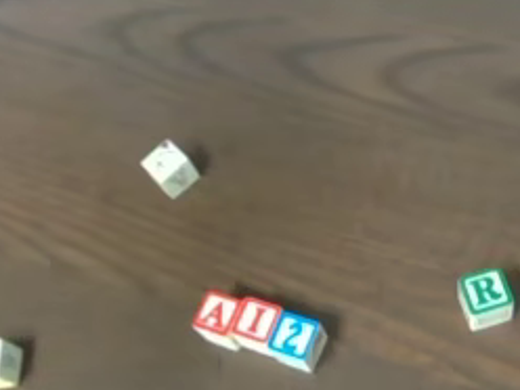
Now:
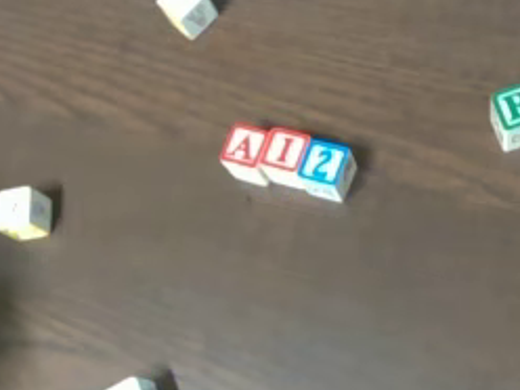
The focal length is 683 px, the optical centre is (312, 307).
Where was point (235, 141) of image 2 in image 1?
[208, 308]
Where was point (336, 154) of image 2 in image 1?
[306, 327]
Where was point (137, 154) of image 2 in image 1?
[112, 309]
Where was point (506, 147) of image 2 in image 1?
[473, 327]
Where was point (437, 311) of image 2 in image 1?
out of view
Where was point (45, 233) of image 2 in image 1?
[13, 385]
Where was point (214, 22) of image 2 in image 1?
[196, 183]
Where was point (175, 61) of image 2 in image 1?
[155, 219]
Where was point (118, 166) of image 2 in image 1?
[92, 320]
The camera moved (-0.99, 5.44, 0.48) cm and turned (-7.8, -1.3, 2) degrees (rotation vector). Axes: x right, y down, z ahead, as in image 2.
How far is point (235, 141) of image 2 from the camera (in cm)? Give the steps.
Match in image 1: (208, 308)
Lens distortion: small
Without the rotation = (208, 308) rotated by (7.8, 1.3, -2) degrees = (221, 218)
Shift in y = 218 - 141 = 77 px
Pixels from centre = 218 - 307 = -89 px
Depth = (focal length * move down - pixels from centre * move ahead) / shift = (683 * 5.44 - (-89) * 0.48) / 77 = (3715.52 - (-42.72)) / 77 = 3758.24 / 77 = 48.8 cm
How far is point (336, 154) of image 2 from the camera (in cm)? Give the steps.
Match in image 1: (306, 327)
Lens distortion: small
Without the rotation = (306, 327) rotated by (7.8, 1.3, -2) degrees = (321, 234)
Shift in y = 234 - 154 = 80 px
Pixels from centre = 234 - 307 = -73 px
Depth = (focal length * move down - pixels from centre * move ahead) / shift = (683 * 5.44 - (-73) * 0.48) / 80 = (3715.52 - (-35.04)) / 80 = 3750.56 / 80 = 46.9 cm
